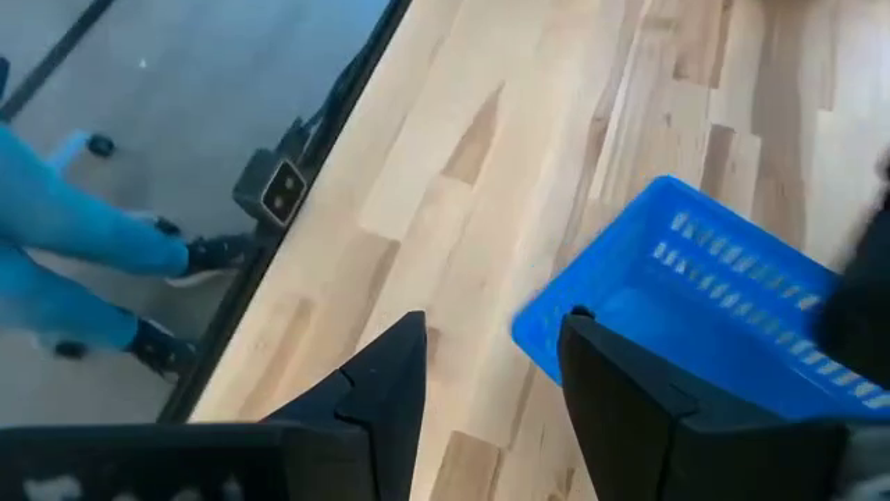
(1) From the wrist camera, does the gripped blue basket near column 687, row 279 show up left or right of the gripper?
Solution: Hmm, right.
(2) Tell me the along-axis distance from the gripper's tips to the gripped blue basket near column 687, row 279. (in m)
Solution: The gripped blue basket near column 687, row 279: 0.208 metres.
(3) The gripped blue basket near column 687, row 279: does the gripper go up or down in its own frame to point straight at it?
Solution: The gripper should go down.
